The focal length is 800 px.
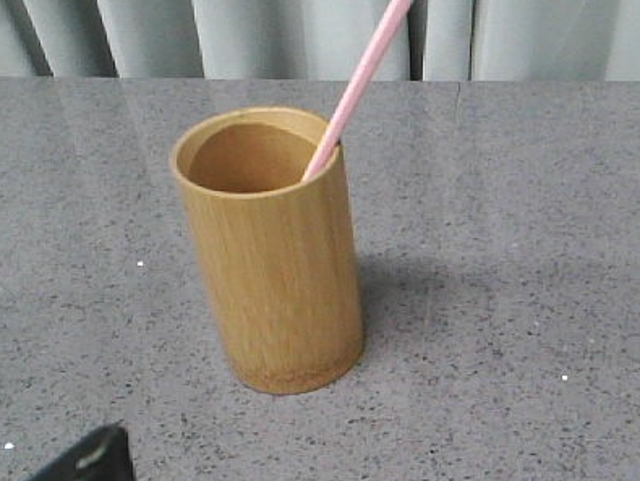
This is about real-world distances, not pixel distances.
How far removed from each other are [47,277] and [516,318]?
11.70 inches

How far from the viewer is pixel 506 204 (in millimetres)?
540

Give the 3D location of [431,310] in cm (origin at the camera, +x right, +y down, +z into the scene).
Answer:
(6.6, 4.1, 46.4)

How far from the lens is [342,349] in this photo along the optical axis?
1.379 feet

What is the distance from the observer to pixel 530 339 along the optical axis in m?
0.437

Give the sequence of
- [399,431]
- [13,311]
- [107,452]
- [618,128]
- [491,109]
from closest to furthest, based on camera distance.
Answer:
[107,452], [399,431], [13,311], [618,128], [491,109]

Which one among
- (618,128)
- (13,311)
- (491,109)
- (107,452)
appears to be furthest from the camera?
(491,109)

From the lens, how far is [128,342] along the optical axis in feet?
1.552

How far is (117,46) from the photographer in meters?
0.753

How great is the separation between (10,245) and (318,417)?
271 mm

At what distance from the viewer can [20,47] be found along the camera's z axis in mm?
773

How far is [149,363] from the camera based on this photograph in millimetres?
457

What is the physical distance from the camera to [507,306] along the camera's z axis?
46.0cm

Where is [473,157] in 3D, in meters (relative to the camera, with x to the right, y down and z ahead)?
(0.115, -0.062, 0.591)

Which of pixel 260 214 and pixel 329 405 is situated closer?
pixel 260 214

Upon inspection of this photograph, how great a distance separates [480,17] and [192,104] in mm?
255

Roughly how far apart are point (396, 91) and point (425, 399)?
13.63 inches

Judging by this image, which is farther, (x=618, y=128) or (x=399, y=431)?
(x=618, y=128)

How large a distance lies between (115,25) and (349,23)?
210 mm

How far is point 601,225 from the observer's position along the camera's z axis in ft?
1.675

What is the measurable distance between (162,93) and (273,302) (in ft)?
1.290

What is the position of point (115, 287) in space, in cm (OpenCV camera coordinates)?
(-12.7, 3.0, 51.5)

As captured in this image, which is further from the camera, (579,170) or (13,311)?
(579,170)
